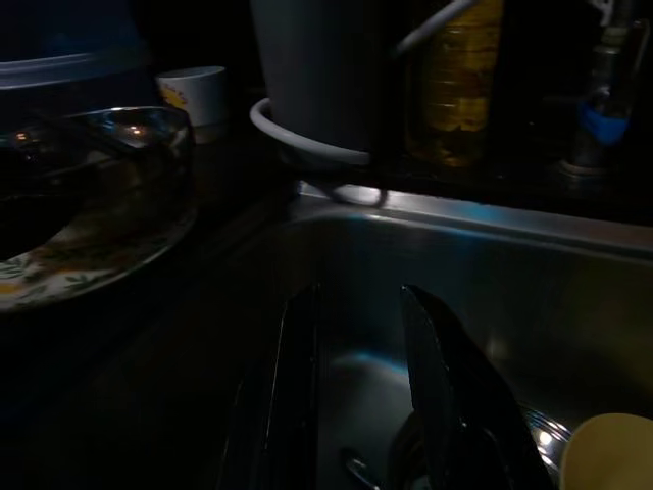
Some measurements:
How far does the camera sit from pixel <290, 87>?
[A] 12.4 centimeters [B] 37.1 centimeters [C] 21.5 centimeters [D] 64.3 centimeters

B

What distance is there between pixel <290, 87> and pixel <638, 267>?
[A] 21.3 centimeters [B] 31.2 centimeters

B

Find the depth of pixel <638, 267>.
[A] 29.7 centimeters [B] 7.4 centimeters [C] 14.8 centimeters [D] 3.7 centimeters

A

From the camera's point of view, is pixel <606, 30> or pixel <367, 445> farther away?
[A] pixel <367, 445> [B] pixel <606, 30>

A

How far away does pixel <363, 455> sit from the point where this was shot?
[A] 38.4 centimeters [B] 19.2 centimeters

A

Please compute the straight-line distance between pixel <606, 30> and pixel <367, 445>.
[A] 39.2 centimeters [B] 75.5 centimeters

A

